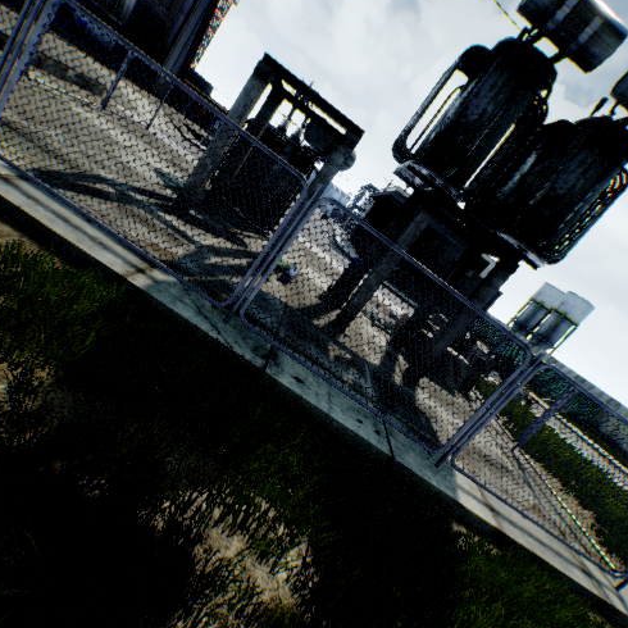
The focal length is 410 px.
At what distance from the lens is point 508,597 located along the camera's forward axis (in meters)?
4.50

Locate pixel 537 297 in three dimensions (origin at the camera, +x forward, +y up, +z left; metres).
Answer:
(64.35, 2.49, -35.07)

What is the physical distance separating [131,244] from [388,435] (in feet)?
14.5

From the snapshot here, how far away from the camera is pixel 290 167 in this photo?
4.99 m

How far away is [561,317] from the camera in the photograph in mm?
57721

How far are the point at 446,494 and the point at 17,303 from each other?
17.5 feet

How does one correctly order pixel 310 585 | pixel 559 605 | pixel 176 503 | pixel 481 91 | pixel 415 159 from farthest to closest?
pixel 415 159, pixel 481 91, pixel 559 605, pixel 310 585, pixel 176 503

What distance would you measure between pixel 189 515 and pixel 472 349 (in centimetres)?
1184

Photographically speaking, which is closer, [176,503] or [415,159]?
[176,503]

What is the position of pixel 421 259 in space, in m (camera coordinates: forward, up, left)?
(35.23, 4.67, -9.23)

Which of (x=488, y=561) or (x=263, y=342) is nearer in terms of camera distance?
(x=488, y=561)

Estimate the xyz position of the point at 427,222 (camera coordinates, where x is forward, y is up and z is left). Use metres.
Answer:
(8.71, 1.94, -2.42)

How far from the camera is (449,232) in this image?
3456cm

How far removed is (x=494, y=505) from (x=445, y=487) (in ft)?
4.04

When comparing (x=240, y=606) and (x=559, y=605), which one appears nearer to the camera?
(x=240, y=606)

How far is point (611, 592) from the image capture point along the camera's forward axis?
636 centimetres

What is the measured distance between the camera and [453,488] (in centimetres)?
580

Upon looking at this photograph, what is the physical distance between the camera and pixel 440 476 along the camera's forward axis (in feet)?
19.3

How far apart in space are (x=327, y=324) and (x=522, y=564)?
17.5 ft

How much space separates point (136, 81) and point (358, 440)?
33.3 metres

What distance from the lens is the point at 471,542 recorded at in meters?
5.12

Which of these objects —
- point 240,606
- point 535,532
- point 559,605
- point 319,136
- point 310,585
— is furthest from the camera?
point 319,136

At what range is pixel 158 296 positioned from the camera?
4.97 m
